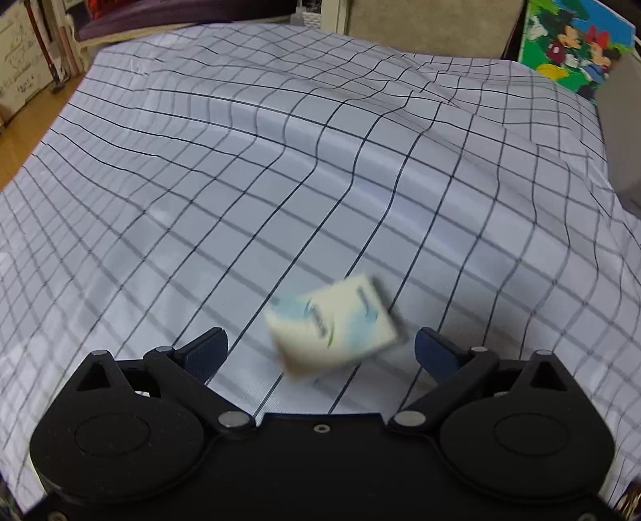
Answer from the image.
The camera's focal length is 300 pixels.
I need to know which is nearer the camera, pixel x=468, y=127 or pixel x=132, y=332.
Pixel x=132, y=332 is nearer the lens.
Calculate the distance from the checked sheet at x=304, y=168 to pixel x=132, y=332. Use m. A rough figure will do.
It comes to 0.21 metres.
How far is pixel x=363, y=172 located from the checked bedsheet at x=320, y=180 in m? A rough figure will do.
Straight line: 0.04 metres.
